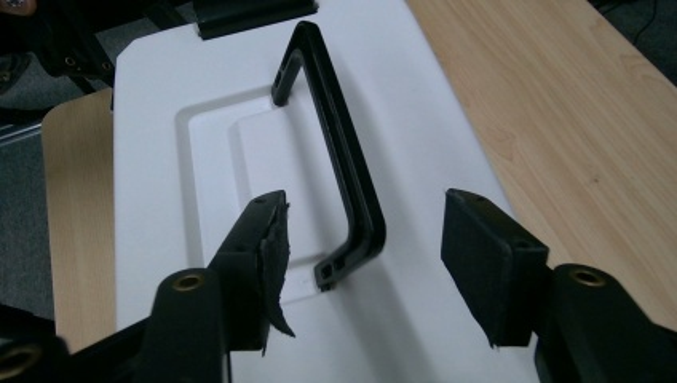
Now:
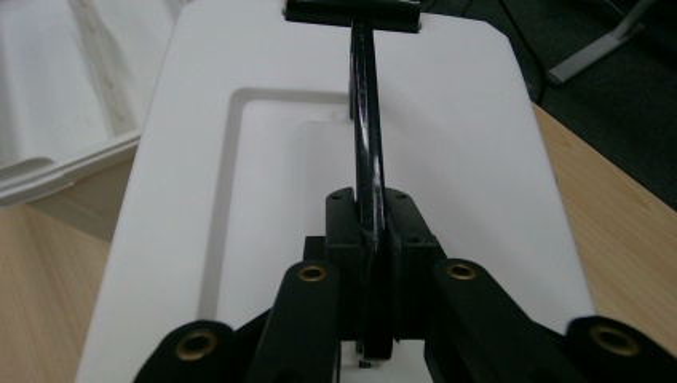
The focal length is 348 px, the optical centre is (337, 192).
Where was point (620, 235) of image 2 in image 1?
out of view
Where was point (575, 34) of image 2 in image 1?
out of view
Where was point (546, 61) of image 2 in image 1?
out of view
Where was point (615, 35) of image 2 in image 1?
out of view
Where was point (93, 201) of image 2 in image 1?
out of view
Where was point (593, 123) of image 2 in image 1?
out of view
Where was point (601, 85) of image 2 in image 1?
out of view
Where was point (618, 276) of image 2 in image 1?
out of view
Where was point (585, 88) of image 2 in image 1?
out of view
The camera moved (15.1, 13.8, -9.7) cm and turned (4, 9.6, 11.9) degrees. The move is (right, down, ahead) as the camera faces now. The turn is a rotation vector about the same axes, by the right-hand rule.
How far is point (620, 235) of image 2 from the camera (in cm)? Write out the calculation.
In image 1: out of view, so can't triangulate
Depth: about 32.6 cm
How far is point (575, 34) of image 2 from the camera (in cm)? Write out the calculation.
In image 1: out of view, so can't triangulate
Depth: about 138.1 cm
